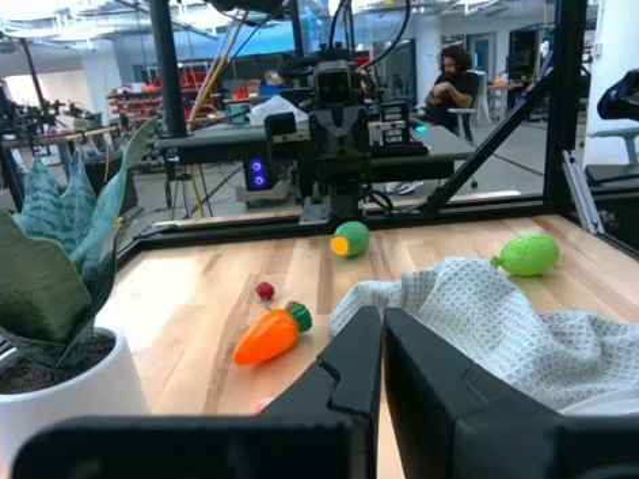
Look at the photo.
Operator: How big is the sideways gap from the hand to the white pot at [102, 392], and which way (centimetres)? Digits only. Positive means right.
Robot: -21.1
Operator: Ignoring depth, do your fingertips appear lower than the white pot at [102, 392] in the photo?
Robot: no
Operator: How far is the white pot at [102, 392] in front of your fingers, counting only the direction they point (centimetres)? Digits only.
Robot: 20.7
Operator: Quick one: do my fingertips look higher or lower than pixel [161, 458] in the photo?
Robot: higher
